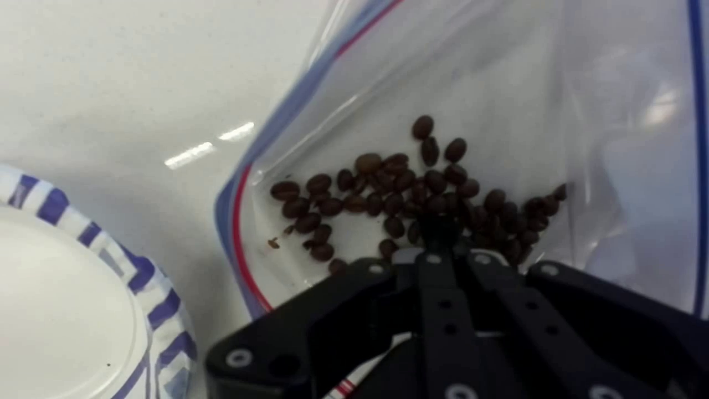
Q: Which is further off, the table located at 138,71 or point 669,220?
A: Point 669,220 is deeper.
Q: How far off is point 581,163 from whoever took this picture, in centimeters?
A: About 17.8 centimeters.
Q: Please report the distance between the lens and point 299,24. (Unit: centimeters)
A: 14.0 centimeters, roughly.
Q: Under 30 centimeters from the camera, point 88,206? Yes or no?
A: yes
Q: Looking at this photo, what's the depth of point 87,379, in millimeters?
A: Maybe 170 millimeters.
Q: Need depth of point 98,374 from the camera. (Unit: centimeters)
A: 17.0 centimeters, roughly.
